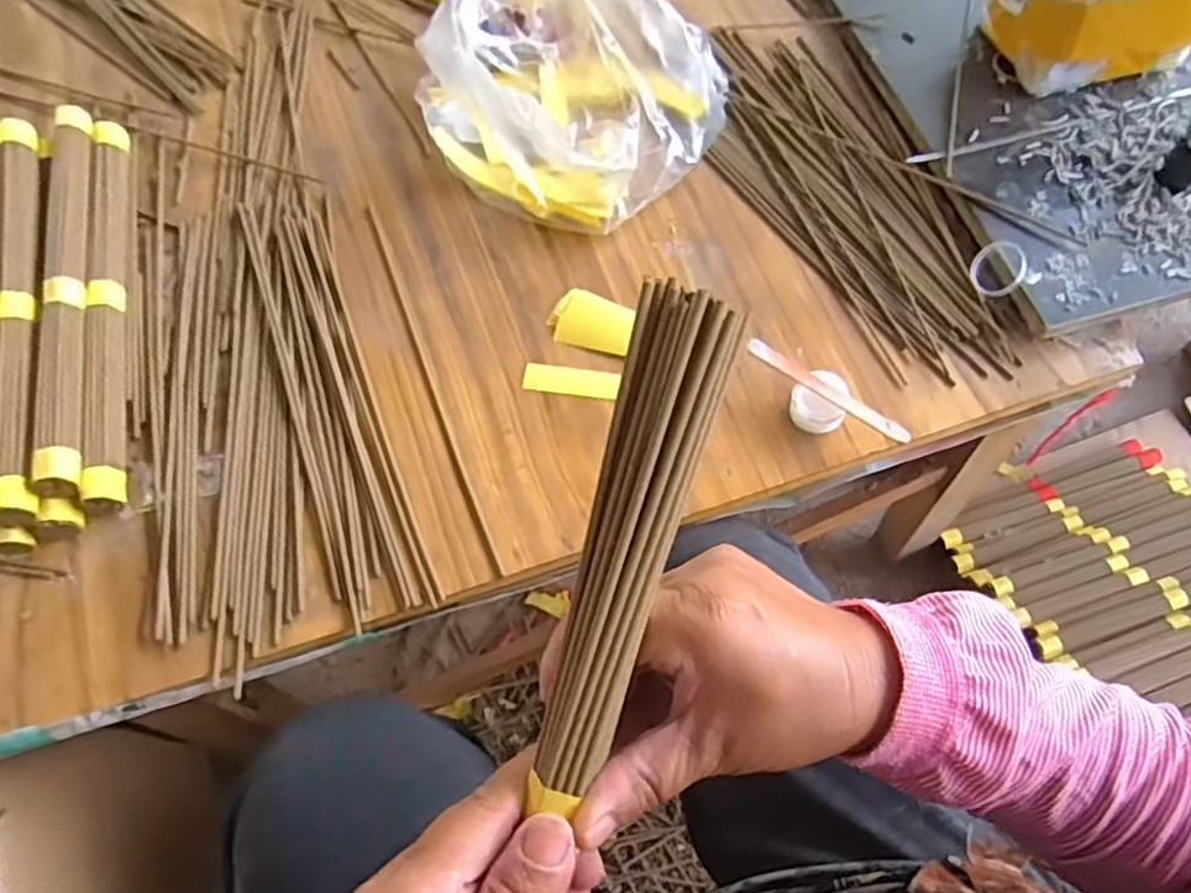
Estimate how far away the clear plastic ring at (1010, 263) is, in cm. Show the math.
Opposite edges: (968, 270), (1029, 270)
True size ≈ 4.4 cm
Apparent size = 1029 - 968 = 61 px
Focal length ≈ 750 px
Distance = focal length · true size / apparent size = 750 · 4.4 / 61 = 54.1 cm
